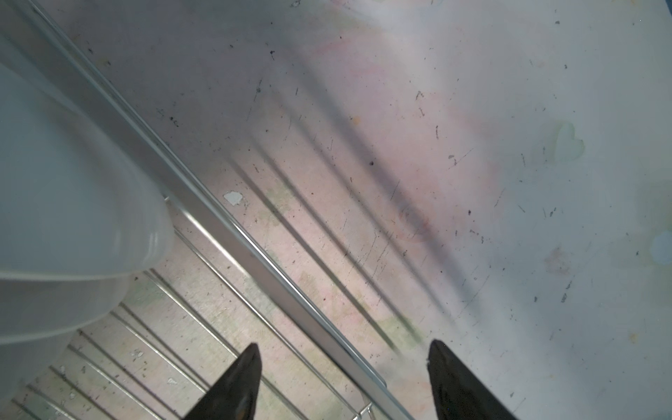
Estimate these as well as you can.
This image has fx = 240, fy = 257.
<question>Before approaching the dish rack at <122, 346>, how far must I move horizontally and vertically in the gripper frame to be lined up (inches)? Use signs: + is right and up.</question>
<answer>(-6.2, -2.5)</answer>
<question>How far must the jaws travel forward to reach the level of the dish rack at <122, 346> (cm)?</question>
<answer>5.3</answer>
